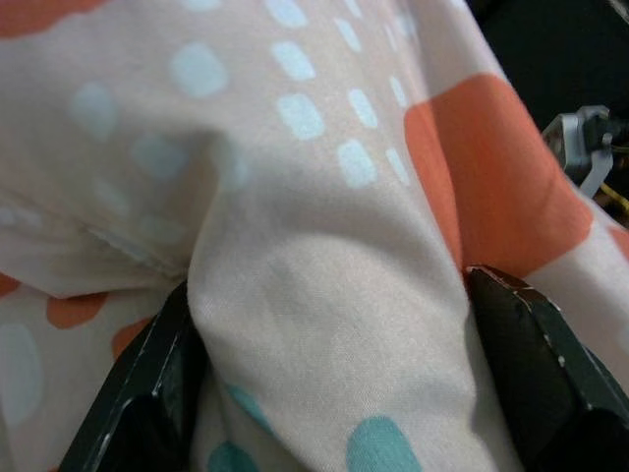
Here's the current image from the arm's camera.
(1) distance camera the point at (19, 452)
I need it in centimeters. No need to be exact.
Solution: I'd estimate 8 cm.
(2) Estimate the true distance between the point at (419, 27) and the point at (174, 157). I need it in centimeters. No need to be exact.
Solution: Looks like 10 cm.
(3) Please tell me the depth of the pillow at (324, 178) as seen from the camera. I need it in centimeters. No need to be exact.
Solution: It's 7 cm away.
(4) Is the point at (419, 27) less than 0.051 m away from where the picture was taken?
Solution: no
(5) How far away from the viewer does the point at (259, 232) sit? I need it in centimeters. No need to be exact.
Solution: Its depth is about 7 cm.
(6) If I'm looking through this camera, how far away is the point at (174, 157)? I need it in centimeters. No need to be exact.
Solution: I'd say 7 cm.
